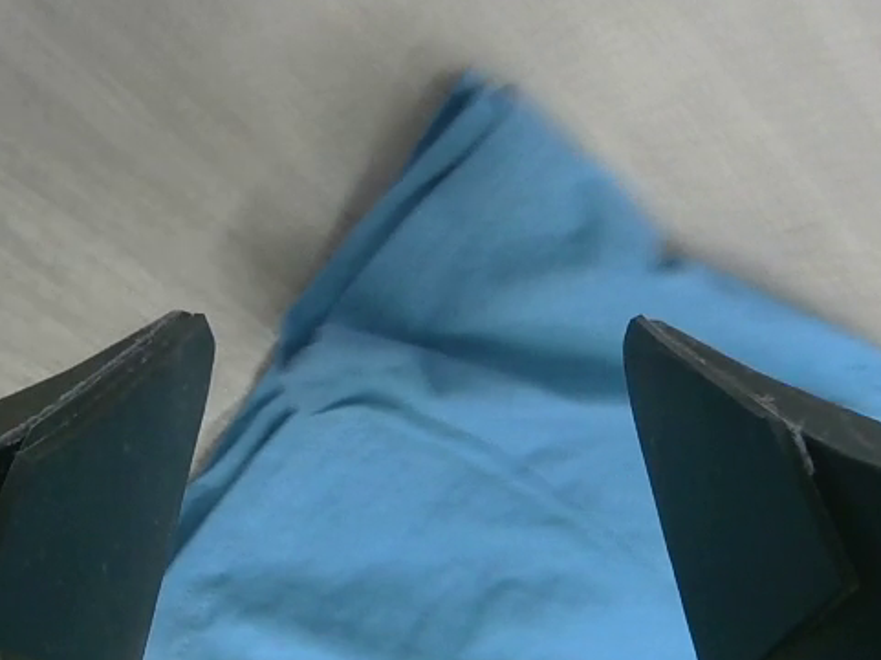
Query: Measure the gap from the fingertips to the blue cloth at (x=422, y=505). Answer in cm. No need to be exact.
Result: The blue cloth at (x=422, y=505) is 11 centimeters away.
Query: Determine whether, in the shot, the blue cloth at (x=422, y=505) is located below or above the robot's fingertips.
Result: In the shot, the blue cloth at (x=422, y=505) is below the robot's fingertips.
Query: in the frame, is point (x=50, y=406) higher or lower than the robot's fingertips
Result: In the frame, point (x=50, y=406) appears lower than the robot's fingertips.
